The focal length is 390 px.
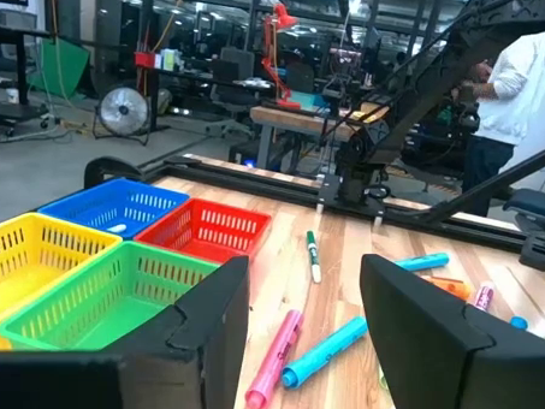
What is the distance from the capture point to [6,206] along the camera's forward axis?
2.385m

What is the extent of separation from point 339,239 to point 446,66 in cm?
29.7

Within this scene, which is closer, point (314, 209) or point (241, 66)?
point (314, 209)

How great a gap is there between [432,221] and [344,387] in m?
0.460

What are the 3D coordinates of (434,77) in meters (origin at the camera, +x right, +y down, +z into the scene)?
(0.241, -0.188, 0.575)

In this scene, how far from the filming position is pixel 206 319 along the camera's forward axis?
0.224ft

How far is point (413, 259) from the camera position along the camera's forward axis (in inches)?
21.78

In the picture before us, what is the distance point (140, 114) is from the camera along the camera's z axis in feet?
12.903

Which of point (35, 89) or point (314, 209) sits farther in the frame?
point (35, 89)

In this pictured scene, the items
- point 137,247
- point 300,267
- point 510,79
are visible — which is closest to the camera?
point 137,247

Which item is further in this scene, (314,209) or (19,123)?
(19,123)

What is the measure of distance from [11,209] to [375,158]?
96.41 inches

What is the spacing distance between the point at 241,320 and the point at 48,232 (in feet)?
1.261

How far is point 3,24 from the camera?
3.274 meters

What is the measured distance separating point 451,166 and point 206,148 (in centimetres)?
250.1

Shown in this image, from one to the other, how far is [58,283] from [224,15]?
14.165 ft

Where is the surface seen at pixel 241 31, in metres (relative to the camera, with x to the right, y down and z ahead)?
(-0.332, -1.831, 4.135)

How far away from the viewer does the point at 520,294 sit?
0.536 metres

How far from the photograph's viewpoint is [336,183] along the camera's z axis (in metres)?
0.789

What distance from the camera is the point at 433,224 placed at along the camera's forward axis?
2.311ft

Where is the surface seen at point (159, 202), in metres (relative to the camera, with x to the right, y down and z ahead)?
(-0.156, -0.002, 0.538)

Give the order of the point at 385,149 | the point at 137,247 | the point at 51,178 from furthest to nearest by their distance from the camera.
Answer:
the point at 51,178
the point at 385,149
the point at 137,247

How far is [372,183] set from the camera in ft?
2.376
